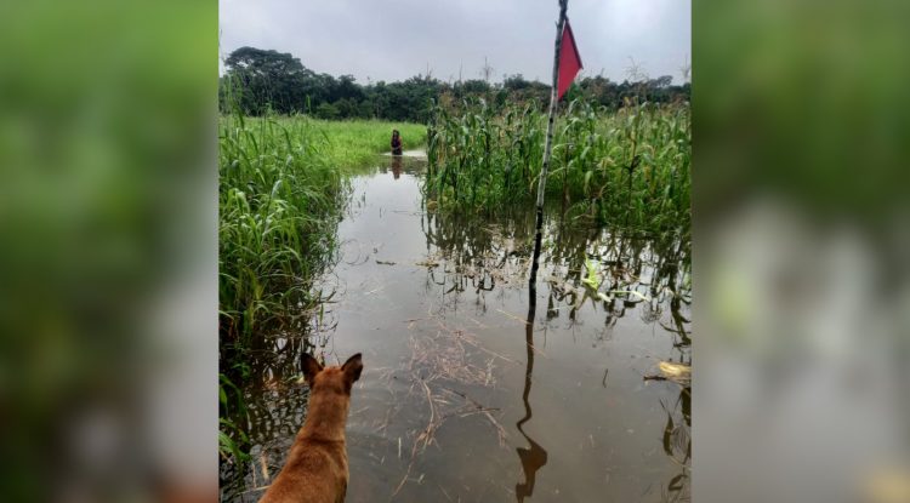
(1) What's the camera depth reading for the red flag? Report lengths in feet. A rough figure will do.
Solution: 10
